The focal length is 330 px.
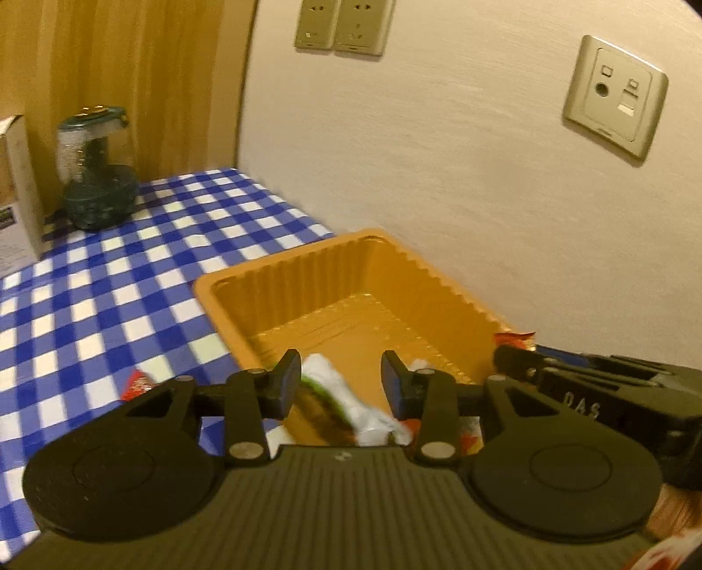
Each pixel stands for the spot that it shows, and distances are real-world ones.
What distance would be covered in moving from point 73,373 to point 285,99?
461mm

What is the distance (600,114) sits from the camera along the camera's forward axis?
17.9cm

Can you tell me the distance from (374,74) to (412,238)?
203 mm

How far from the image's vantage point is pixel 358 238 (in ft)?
1.108

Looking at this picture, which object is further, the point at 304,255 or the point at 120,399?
the point at 304,255

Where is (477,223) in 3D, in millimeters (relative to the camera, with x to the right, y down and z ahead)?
(137, -55, 309)

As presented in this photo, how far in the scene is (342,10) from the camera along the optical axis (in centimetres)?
31.5

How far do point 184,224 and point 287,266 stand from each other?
22.1cm

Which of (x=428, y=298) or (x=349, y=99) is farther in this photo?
(x=349, y=99)

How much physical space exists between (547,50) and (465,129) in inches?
4.76

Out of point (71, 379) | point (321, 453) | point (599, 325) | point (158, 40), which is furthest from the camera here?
point (158, 40)

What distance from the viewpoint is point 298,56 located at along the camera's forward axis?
403mm

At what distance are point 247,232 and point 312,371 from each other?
24.6 centimetres

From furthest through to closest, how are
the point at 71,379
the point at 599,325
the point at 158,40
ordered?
the point at 158,40
the point at 599,325
the point at 71,379

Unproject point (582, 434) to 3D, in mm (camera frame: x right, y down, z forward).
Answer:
(55, 36, 53)

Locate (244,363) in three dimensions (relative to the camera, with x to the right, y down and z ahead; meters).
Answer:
(-0.060, 0.054, 0.192)

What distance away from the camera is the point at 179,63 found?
403 mm

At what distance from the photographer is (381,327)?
33.1cm

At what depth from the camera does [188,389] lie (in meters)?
0.083

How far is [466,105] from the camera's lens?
272 millimetres

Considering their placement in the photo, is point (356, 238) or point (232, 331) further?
point (356, 238)

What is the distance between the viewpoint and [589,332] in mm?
246

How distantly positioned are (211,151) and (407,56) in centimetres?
40.9
